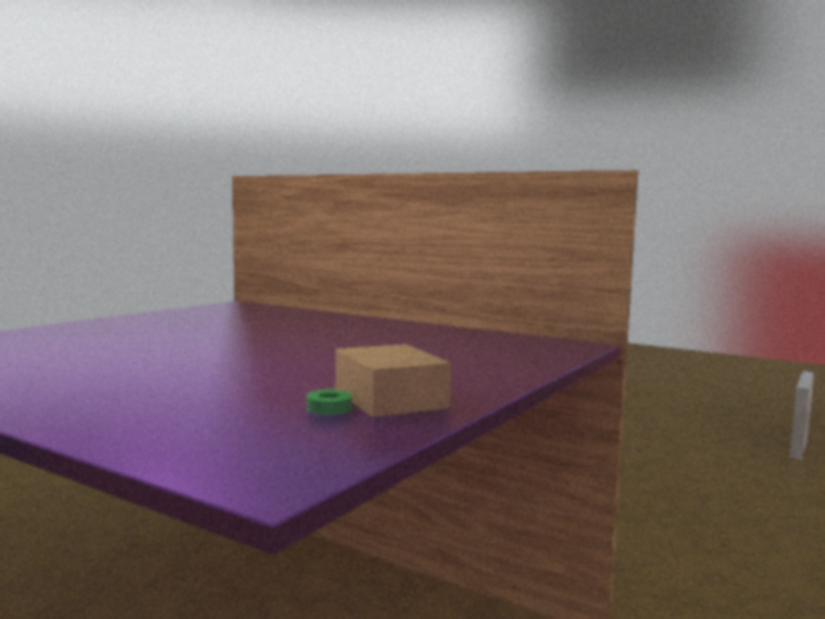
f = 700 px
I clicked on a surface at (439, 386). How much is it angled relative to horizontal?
90 deg
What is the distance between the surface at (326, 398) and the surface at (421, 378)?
13.4 cm
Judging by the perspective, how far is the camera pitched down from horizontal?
8 deg
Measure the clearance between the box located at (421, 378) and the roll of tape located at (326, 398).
0.7 cm
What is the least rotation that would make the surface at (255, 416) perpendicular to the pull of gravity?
0 deg
